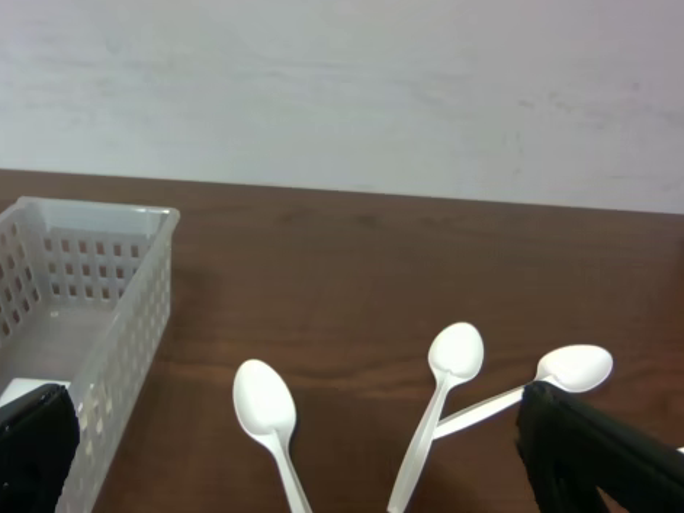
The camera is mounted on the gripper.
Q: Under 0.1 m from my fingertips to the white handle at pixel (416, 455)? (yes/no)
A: no
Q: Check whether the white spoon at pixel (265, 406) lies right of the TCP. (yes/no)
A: no
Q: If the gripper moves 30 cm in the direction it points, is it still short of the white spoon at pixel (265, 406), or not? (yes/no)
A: no
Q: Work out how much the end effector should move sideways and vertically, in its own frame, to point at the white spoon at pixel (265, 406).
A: 0.015 m to the left, 0.140 m down
